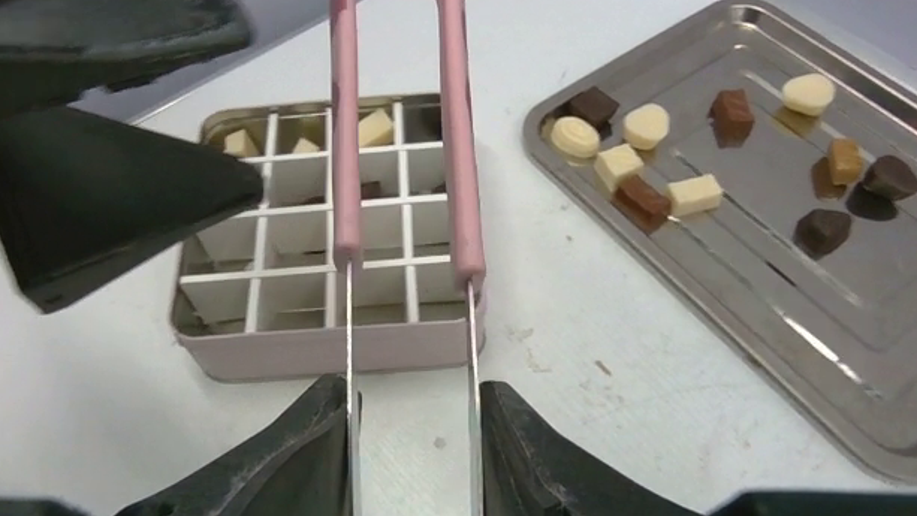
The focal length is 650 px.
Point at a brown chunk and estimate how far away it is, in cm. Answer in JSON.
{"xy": [732, 117], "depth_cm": 47.5}
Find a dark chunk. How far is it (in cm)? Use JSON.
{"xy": [825, 226], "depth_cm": 42.0}
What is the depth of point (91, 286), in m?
0.198
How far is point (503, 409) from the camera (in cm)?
11.6
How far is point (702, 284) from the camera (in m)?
0.421
